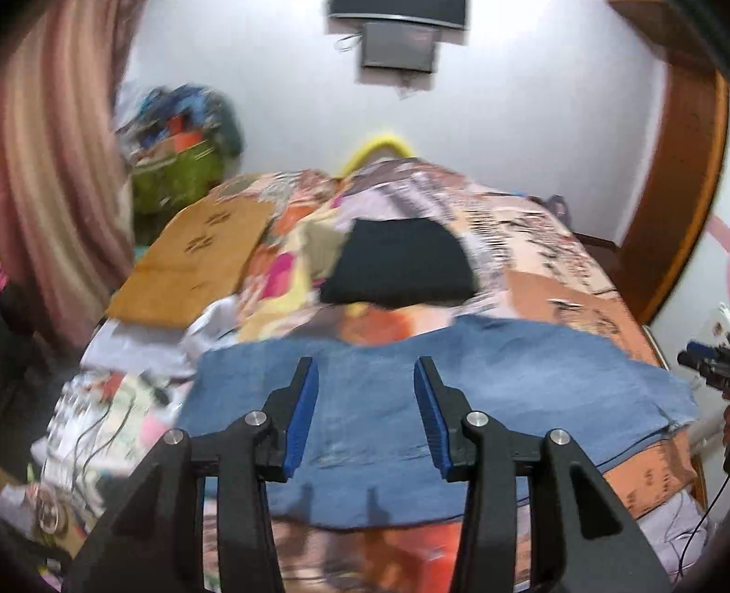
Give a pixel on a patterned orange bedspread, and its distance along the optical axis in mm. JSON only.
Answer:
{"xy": [573, 291], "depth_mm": 489}

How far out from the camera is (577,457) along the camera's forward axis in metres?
0.050

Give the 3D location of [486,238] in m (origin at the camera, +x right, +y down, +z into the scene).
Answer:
(0.275, -0.132, 0.595)

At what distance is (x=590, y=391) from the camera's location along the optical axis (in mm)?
235

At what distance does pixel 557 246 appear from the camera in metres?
0.575

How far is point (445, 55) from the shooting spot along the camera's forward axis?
109.2 centimetres

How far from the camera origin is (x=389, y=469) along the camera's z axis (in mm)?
209

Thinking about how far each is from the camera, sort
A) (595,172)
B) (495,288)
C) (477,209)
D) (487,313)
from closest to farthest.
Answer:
1. (487,313)
2. (495,288)
3. (477,209)
4. (595,172)

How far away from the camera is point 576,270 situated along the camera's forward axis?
1.746 ft

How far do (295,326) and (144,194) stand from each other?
1.501m

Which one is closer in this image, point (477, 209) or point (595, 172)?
point (477, 209)

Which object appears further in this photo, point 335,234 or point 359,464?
point 335,234

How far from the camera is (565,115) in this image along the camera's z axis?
1200 millimetres

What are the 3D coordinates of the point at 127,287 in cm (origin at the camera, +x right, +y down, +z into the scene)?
(-57.1, -2.0, 50.8)

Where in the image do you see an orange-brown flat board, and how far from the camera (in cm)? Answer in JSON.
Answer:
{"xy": [202, 253], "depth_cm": 61.4}

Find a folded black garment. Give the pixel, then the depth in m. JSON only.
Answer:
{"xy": [397, 263], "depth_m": 0.475}

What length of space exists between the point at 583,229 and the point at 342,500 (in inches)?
98.43

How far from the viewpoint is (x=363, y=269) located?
0.462m

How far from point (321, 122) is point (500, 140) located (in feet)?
3.560

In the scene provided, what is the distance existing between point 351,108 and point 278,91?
1.438 ft

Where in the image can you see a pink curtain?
[49, 189]
